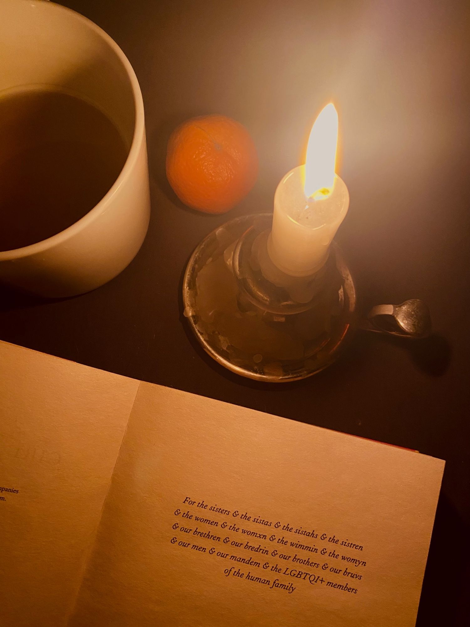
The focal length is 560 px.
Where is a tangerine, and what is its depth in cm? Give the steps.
Pixel: (211, 163)
Edge pixels: (207, 115), (215, 212)
Size in the image = √((215 - 207)² + (212 - 115)²) = 97 px
True size ≈ 4.7 cm
Depth = focal length × true size / size in the image = 560 × 4.7 / 97 = 27.1 cm
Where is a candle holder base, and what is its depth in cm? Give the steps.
Pixel: (265, 306)
Edge pixels: (188, 264), (342, 348)
Size in the image = √((342 - 188)² + (348 - 264)²) = 175 px
True size ≈ 8.8 cm
Depth = focal length × true size / size in the image = 560 × 8.8 / 175 = 28.2 cm
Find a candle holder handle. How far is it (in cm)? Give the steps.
Pixel: (399, 319)
Edge pixels: (359, 322), (430, 319)
Size in the image = √((430 - 359)² + (322 - 319)²) = 71 px
True size ≈ 3.4 cm
Depth = focal length × true size / size in the image = 560 × 3.4 / 71 = 26.8 cm
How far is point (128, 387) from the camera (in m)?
0.26
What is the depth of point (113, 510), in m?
0.25
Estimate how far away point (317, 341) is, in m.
0.28
